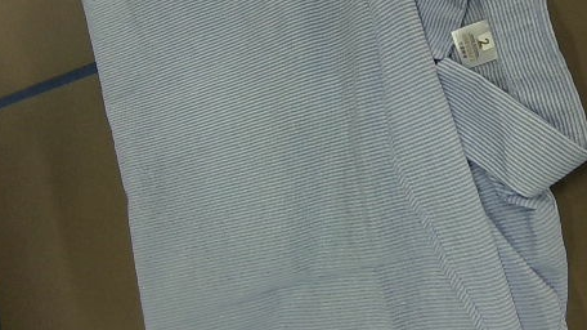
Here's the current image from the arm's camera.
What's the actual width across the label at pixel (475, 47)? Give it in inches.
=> 0.9 inches
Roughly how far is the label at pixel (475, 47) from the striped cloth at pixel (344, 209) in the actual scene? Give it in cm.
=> 14.3 centimeters
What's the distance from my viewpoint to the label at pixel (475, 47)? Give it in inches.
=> 14.6 inches
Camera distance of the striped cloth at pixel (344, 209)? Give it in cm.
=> 40.9 centimeters
